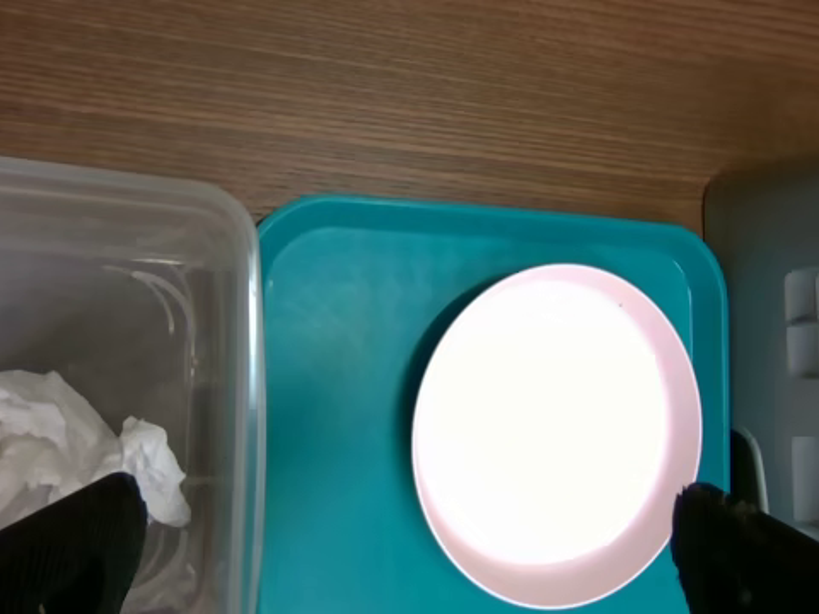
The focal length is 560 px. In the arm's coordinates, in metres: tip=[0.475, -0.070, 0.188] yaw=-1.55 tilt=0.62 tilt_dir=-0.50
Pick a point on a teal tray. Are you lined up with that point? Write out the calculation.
Teal tray: at (377, 265)
Going straight down, the gripper lands at: (277, 402)
Error right in the picture ≈ 0.050 m
Error up in the picture ≈ 0.072 m
Picture right, in the arm's axes = (cos(yaw), sin(yaw)) = (cos(-1.55), sin(-1.55)) = (0.021, -1.000)
Picture up, in the arm's axes = (-sin(yaw), cos(yaw)) = (1.000, 0.021)
Move = error right · picture right + error up · picture up = 0.050 · (0.021, -1.000) + 0.072 · (1.000, 0.021) = (0.073, -0.048) m
Goal = tip + move = (0.475, -0.070) + (0.073, -0.048) = (0.548, -0.118) m
Distance to move = √(0.073² + (-0.048)²) = 0.087 m
Lined up (within 0.02 m)? 0.087 ≥ 0.02, so no
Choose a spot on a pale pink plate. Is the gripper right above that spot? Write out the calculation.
Pale pink plate: at (558, 415)
Going straight down, the gripper lands at: (277, 402)
Error right in the picture ≈ 0.161 m
Error up in the picture ≈ -0.009 m
Picture right, in the arm's axes = (cos(yaw), sin(yaw)) = (cos(-1.55), sin(-1.55)) = (0.021, -1.000)
Picture up, in the arm's axes = (-sin(yaw), cos(yaw)) = (1.000, 0.021)
Move = error right · picture right + error up · picture up = 0.161 · (0.021, -1.000) + (-0.009) · (1.000, 0.021) = (-0.006, -0.161) m
Goal = tip + move = (0.475, -0.070) + (-0.006, -0.161) = (0.469, -0.231) m
Distance to move = √((-0.006)² + (-0.161)²) = 0.161 m
Lined up (within 0.02 m)? 0.161 ≥ 0.02, so no
